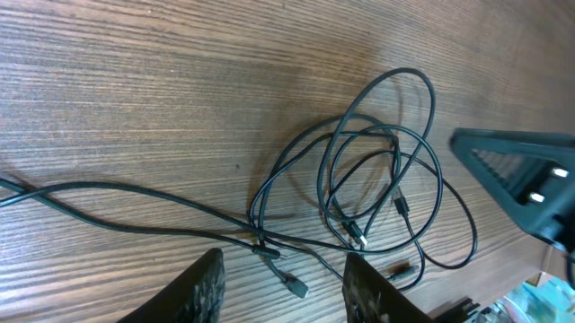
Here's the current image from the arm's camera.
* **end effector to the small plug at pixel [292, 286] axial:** 118 mm
